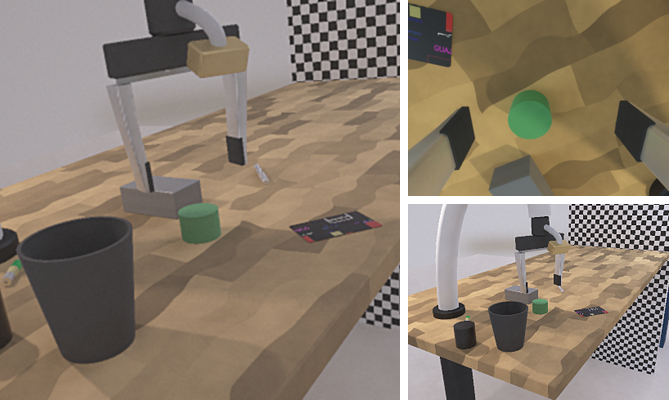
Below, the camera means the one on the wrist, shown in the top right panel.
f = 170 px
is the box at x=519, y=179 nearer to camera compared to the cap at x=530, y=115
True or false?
false

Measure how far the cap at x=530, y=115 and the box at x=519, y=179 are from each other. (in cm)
around 8.4 cm

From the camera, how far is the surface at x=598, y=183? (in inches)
around 10.0 in

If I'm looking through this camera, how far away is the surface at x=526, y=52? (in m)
around 0.180 m

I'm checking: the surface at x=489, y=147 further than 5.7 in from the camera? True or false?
true

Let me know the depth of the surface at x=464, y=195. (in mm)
around 258 mm

